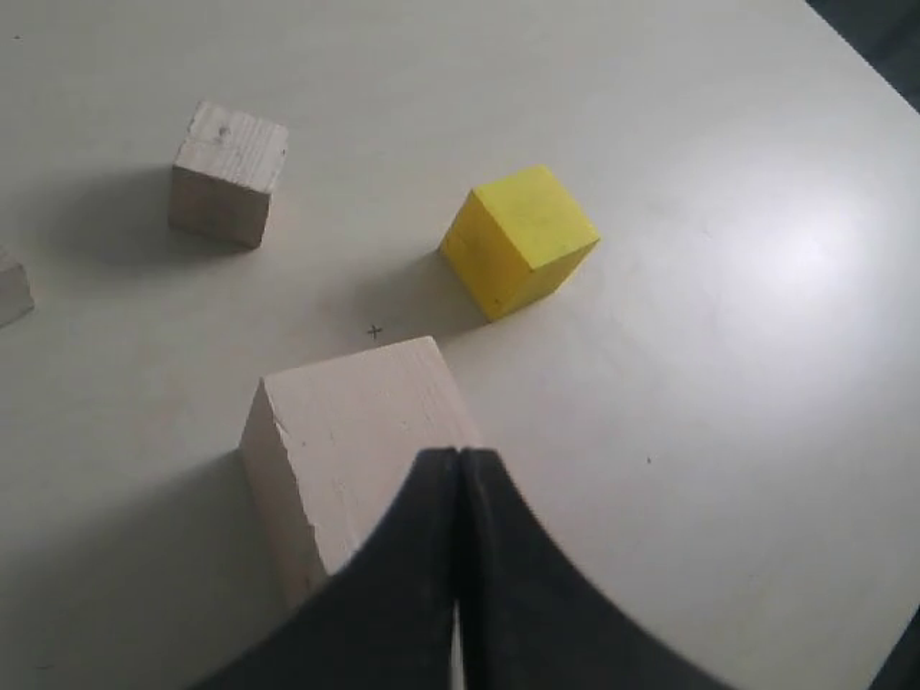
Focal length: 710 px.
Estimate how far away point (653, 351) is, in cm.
47.1
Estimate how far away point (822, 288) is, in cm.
57.0
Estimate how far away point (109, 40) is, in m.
0.438
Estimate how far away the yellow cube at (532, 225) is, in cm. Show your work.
Real size: about 8.2 cm
Endpoints: (460, 277), (572, 198)
Apparent size = sqrt((572 - 460)^2 + (277 - 198)^2) = 137 px
Depth = focal length * real size / apparent size = 710 * 8.2 / 137 = 42.5 cm
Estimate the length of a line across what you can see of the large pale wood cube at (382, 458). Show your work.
Real size: about 10.7 cm
Endpoints: (254, 499), (475, 429)
Apparent size = sqrt((475 - 254)^2 + (499 - 429)^2) = 232 px
